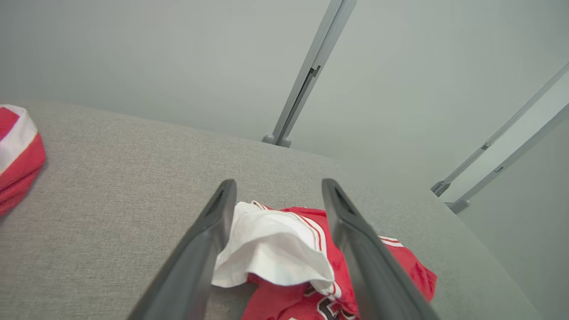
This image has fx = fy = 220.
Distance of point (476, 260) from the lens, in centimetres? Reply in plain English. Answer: The distance from the camera to point (476, 260) is 44.0 centimetres.
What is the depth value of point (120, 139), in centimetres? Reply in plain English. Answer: Point (120, 139) sits 31.1 centimetres from the camera.
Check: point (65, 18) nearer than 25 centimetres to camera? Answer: Nope.
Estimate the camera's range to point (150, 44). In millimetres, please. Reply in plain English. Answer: Looking through the camera, point (150, 44) is about 518 millimetres away.
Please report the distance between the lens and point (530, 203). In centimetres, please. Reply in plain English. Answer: Looking through the camera, point (530, 203) is about 87.0 centimetres away.
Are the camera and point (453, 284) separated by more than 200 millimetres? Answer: Yep.
